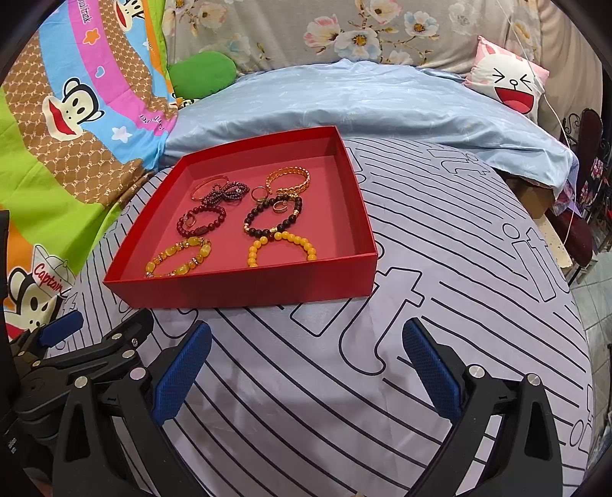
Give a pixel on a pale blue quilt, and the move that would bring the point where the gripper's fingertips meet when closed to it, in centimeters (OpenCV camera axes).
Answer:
(363, 103), offset (11.8, -36.0, 28.3)

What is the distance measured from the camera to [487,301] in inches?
6.07

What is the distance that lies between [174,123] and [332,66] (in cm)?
73.2

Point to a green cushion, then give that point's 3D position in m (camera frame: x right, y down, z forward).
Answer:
[202, 75], at (-0.471, -0.821, 0.752)

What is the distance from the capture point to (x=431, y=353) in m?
0.077

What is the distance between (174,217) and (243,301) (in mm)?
193

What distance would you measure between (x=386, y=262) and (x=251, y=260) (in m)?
0.119

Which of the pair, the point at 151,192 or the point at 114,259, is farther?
the point at 151,192

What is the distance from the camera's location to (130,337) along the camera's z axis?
0.322 ft

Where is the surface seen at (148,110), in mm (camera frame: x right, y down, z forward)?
(-495, -460, 510)

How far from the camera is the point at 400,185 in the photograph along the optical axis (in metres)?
0.262

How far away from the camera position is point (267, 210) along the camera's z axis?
0.862ft

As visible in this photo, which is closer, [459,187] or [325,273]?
[325,273]

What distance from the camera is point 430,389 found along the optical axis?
0.072 meters

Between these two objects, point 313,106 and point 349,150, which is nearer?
point 349,150

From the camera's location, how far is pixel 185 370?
0.249 feet

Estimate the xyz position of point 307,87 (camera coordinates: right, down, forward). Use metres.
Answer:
(0.000, -0.503, 0.572)

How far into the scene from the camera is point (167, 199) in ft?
0.912

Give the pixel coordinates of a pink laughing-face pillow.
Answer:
[509,86]

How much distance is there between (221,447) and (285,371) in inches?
3.03
